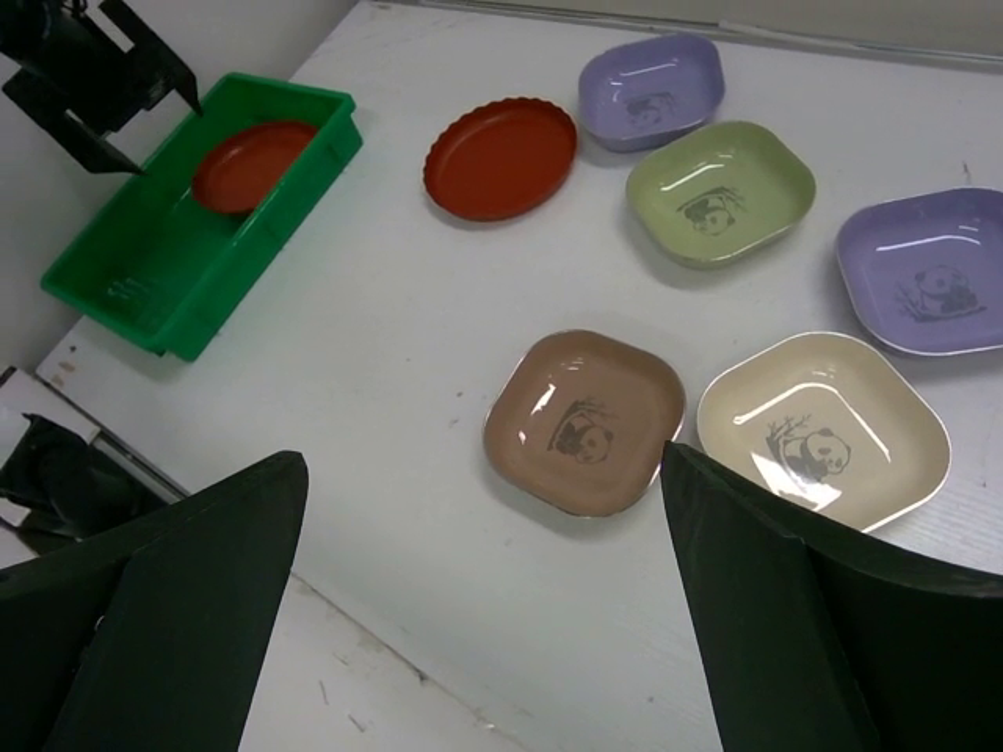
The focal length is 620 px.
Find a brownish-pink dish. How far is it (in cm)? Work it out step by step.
Location: (580, 423)
Endpoints: (543, 500), (624, 344)
Apparent size = √((624 − 543)² + (500 − 344)²) = 176 px
Physical size ≈ 14.4 cm
Distance from the camera = focal length × physical size / apparent size = 620 × 14.4 / 176 = 50.7 cm
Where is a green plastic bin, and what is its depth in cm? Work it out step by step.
Location: (162, 267)
Endpoints: (112, 327), (299, 86)
Apparent size = √((299 − 112)² + (327 − 86)²) = 305 px
Physical size ≈ 36.4 cm
Distance from the camera = focal length × physical size / apparent size = 620 × 36.4 / 305 = 74.0 cm
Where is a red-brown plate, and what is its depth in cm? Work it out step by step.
Location: (503, 157)
Endpoints: (429, 195), (574, 123)
Apparent size = √((574 − 429)² + (195 − 123)²) = 162 px
Physical size ≈ 17.3 cm
Distance from the camera = focal length × physical size / apparent size = 620 × 17.3 / 162 = 66.2 cm
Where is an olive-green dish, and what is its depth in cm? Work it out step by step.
Location: (726, 188)
Endpoints: (647, 228), (794, 155)
Apparent size = √((794 − 647)² + (228 − 155)²) = 164 px
Physical size ≈ 14.1 cm
Distance from the camera = focal length × physical size / apparent size = 620 × 14.1 / 164 = 53.3 cm
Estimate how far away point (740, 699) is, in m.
0.102
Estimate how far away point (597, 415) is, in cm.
50.8
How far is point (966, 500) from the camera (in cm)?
41.1
